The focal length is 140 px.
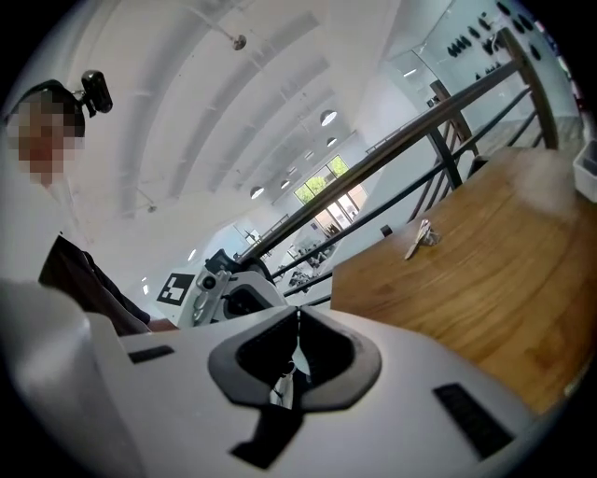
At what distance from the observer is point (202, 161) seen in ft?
10.565

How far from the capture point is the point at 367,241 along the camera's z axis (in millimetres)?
2233

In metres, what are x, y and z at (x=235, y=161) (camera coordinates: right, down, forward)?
(-2.102, -2.473, 4.197)

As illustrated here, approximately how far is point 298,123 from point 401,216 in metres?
4.748

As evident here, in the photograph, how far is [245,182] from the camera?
5856 millimetres

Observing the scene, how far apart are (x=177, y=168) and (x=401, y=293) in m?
4.467

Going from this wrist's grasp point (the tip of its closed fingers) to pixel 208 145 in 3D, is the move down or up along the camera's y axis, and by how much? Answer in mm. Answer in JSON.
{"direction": "up", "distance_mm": 2340}

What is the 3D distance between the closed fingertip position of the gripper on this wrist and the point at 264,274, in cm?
65.3

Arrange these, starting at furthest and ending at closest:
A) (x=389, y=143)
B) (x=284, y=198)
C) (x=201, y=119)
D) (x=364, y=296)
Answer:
1. (x=284, y=198)
2. (x=201, y=119)
3. (x=389, y=143)
4. (x=364, y=296)

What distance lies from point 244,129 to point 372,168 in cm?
421.5

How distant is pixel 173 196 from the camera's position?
3.274 metres

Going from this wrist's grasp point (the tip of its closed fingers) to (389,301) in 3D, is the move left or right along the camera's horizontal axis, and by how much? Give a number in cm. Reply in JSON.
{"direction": "right", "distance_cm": 23.8}

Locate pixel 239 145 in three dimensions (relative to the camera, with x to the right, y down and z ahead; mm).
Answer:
(-1786, -2721, 3679)

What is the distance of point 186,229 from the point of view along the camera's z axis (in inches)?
158.01

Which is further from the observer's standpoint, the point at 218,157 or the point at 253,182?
the point at 253,182

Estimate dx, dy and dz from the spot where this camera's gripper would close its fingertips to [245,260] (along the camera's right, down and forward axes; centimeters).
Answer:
(-27.1, 9.1, 61.1)

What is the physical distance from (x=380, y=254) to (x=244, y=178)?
6113 mm

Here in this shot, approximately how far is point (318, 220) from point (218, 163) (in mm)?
5891

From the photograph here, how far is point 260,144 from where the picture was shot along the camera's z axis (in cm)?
424.3

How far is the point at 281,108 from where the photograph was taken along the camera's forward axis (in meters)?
3.256

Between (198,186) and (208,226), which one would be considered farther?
(208,226)

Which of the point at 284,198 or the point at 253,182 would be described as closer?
the point at 253,182

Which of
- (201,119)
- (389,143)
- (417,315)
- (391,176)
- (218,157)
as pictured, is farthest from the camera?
(218,157)

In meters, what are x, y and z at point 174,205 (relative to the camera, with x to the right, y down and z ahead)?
(-3.862, -0.888, 3.524)

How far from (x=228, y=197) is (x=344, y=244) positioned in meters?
5.135

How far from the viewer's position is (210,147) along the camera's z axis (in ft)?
9.787

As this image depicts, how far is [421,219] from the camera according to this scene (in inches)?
16.17
